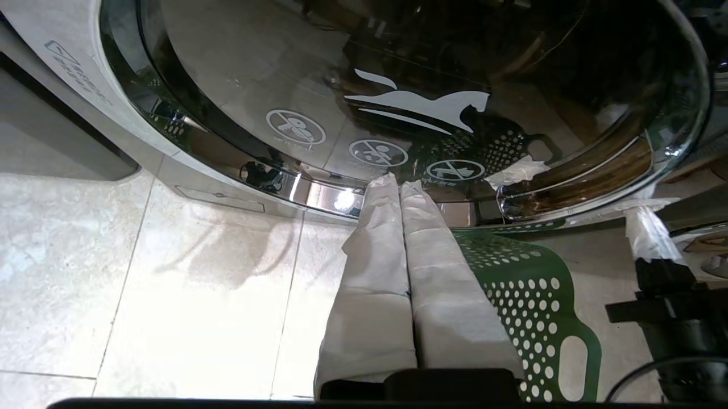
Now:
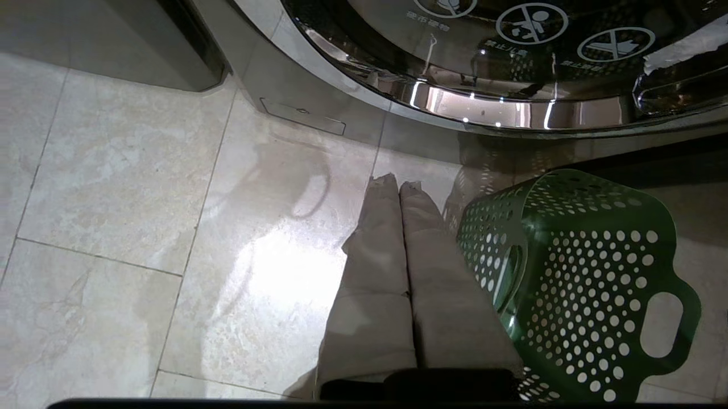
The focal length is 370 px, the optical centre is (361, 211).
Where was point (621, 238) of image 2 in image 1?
[532, 287]
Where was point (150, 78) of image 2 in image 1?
[57, 173]
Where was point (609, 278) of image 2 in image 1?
[528, 326]
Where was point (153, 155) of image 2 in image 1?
[63, 250]
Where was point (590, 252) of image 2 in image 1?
[510, 301]
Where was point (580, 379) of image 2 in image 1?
out of view
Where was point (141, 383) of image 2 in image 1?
out of view
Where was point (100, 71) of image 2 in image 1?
out of view
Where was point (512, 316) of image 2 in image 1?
hidden
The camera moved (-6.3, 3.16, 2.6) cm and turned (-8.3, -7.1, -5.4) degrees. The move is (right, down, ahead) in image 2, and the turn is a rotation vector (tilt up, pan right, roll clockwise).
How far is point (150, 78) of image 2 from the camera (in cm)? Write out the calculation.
Match in image 1: (57, 173)
Lens distortion: small
Corrected for the turn = (57, 173) rotated by (8.3, 7.1, 5.4) degrees = (126, 98)
Shift in x = 126 - 150 = -24 px
Pixels from centre = 126 - 361 = -235 px
Depth = (focal length × move right - pixels from centre × move ahead) / shift = (370 × (-6.3) - (-235) × 2.6) / (-24) = (-2331 - (-611)) / (-24) = -1720 / (-24) = 71.7 cm
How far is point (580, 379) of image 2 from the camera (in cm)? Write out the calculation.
Match in image 1: out of view, so can't triangulate
Estimated depth ≈ 65.2 cm
